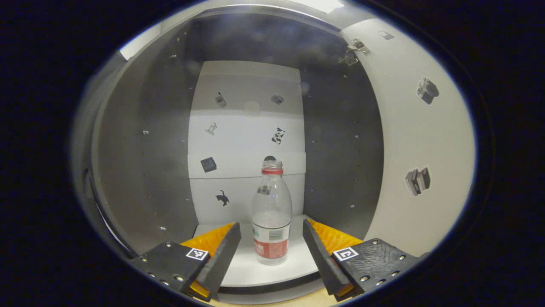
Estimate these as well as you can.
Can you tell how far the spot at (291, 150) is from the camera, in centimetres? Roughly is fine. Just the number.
42

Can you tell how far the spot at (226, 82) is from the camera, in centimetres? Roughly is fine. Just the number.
36

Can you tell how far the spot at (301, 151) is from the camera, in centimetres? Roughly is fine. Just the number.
43

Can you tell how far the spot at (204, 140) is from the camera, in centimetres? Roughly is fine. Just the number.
34

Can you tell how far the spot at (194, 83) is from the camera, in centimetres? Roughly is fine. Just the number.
30

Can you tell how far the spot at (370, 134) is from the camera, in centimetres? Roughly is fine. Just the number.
20

